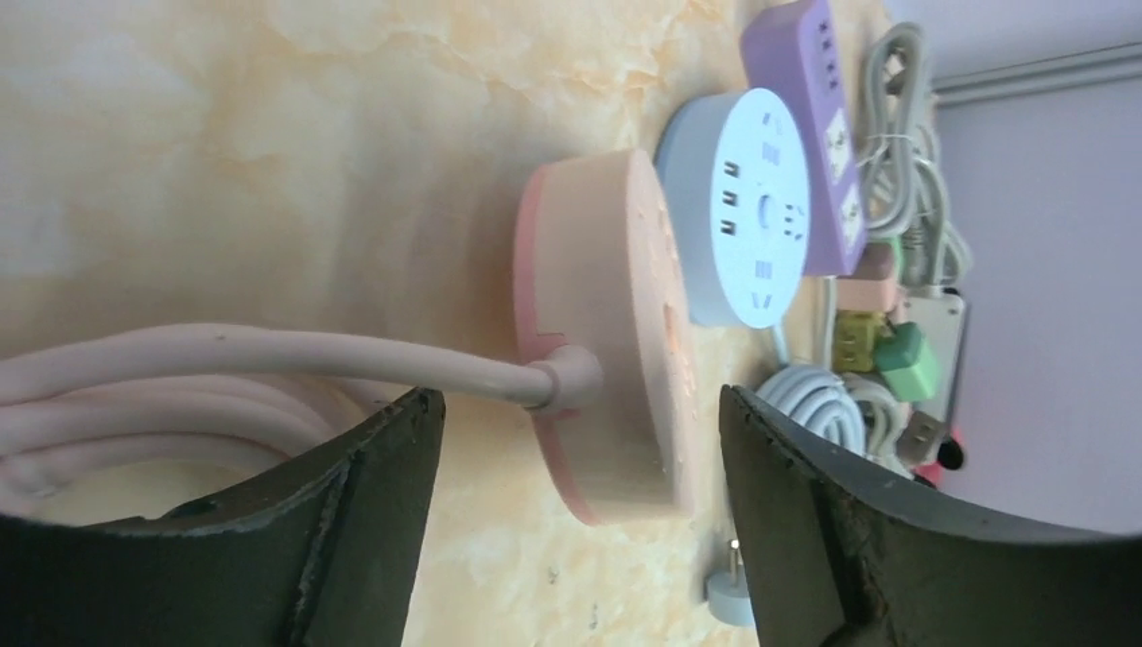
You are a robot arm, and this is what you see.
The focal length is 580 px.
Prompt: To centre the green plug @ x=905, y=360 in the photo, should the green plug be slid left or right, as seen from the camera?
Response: left

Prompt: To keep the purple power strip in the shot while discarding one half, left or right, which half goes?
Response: left

